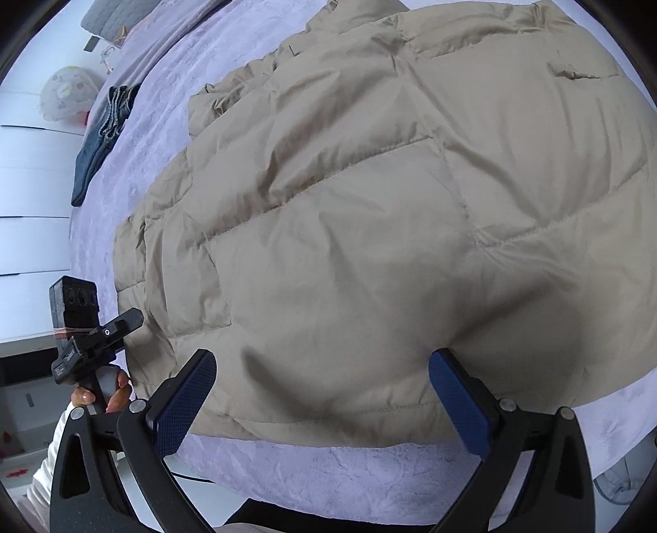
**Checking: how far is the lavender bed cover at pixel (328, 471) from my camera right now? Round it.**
Roughly 14 cm.

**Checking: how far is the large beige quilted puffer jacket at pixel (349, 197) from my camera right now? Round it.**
Roughly 10 cm.

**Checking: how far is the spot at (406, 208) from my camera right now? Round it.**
Roughly 9 cm.

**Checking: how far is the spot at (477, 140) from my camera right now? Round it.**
Roughly 8 cm.

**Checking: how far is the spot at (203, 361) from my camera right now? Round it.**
Roughly 10 cm.

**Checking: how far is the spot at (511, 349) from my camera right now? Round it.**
Roughly 8 cm.

